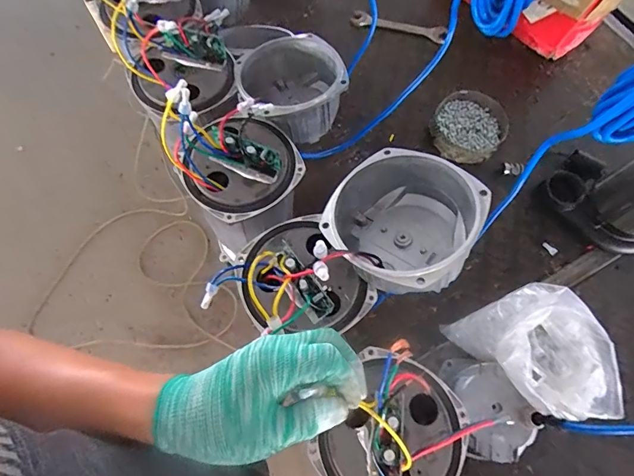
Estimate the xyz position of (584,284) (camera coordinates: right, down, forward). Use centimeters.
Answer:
(46.3, 8.1, 65.8)

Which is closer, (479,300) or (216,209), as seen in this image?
(216,209)

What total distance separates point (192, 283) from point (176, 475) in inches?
48.45

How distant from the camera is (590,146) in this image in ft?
2.381

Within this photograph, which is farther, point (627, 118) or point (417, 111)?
point (417, 111)

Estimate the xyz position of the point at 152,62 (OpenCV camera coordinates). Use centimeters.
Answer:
(-22.3, -23.8, 51.7)

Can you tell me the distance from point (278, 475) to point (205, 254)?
2.669 feet

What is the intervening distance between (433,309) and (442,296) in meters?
0.031

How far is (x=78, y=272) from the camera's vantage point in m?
1.533

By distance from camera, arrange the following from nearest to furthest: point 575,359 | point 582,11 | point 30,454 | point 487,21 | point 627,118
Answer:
point 30,454 → point 627,118 → point 487,21 → point 575,359 → point 582,11

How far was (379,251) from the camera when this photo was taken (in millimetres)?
402

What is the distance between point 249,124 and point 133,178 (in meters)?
1.416

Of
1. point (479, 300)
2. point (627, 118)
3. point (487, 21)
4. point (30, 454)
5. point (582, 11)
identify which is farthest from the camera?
point (582, 11)

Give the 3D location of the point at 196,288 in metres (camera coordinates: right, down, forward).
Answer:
(-0.464, 0.196, 1.469)

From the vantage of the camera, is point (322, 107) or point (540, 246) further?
point (540, 246)

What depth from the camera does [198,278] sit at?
1.470 meters

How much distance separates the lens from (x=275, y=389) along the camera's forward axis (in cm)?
26.8

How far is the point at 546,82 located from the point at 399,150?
0.659 m

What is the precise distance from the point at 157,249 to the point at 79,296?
34.1cm

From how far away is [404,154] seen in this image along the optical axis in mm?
379

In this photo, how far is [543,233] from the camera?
2.250 ft

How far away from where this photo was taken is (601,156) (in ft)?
2.366

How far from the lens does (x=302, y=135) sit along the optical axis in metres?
0.501
